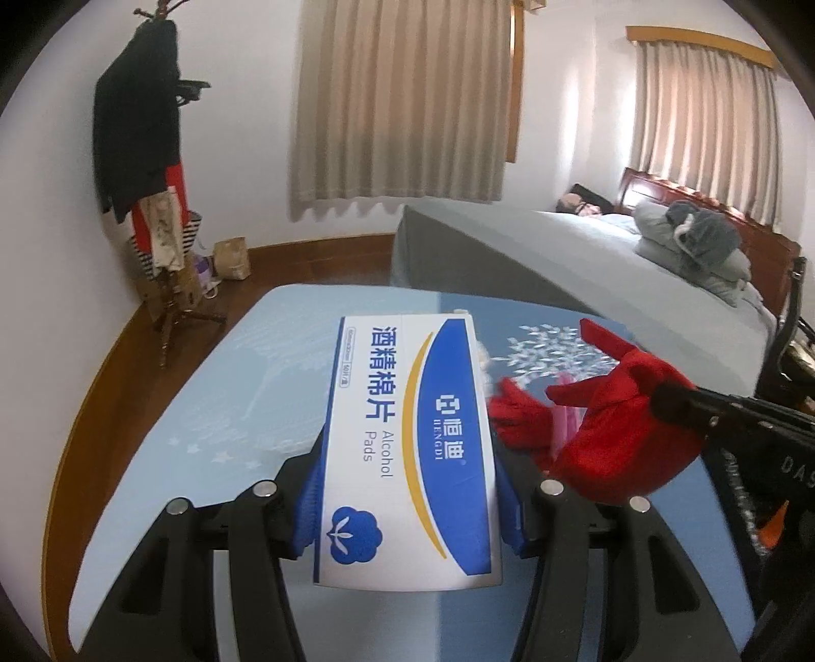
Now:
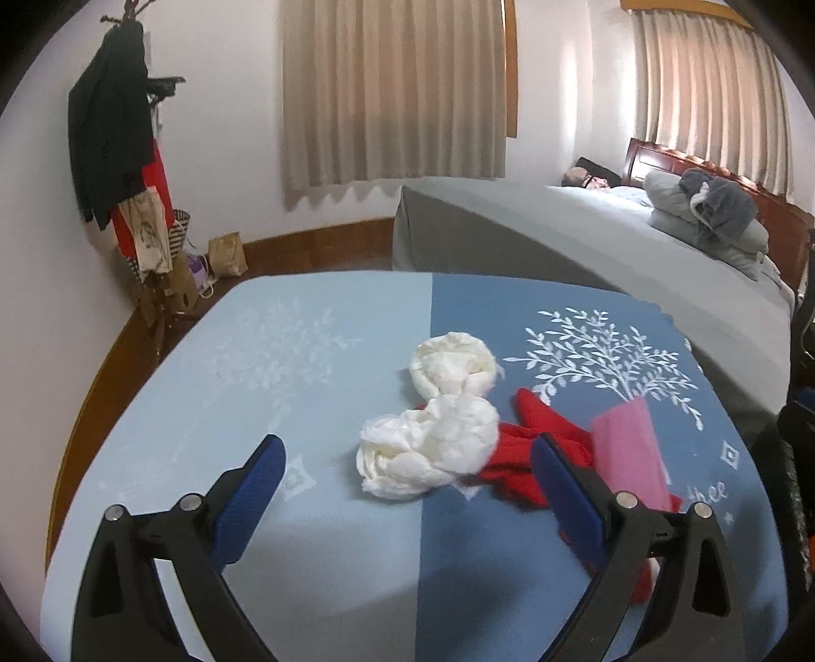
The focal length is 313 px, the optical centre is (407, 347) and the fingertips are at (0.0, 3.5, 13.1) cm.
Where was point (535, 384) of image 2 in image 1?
[514, 376]
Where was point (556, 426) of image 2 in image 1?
[529, 406]
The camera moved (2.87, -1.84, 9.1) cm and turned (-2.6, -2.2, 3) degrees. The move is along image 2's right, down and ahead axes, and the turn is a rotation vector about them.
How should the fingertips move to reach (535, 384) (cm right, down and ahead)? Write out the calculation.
Same point in image 1: (514, 376)
Lens distortion: small
With the camera's turn undone = (514, 376) rotated by (2.6, 2.2, -3) degrees = (528, 356)
Parallax in y = 356 - 384 = -28 px
Pixels from centre = 356 - 347 = 9 px
Depth = (focal length * move down - pixels from centre * move ahead) / parallax = (313 * (-1.84) - 9 * 9.1) / (-28) = (-575.92 - 81.9) / (-28) = -657.82 / (-28) = 23.5 cm
Right of the camera: about 10.2 cm
Down from the camera: about 2.9 cm
From the fingertips = (right, down, depth) - fingertips = (10.2, 2.9, 23.5) - (0.0, 3.5, 13.1) = (10.2, -0.6, 10.4) cm
Between the fingers? no
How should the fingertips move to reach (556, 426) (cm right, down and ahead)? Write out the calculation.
Same point in image 1: (529, 406)
Lens distortion: too large to triangulate
Estimated depth: about 18.6 cm
Right of the camera: about 9.9 cm
Down from the camera: about 5.3 cm
From the fingertips = (right, down, depth) - fingertips = (9.9, 5.3, 18.6) - (0.0, 3.5, 13.1) = (9.9, 1.8, 5.5) cm
Between the fingers? no
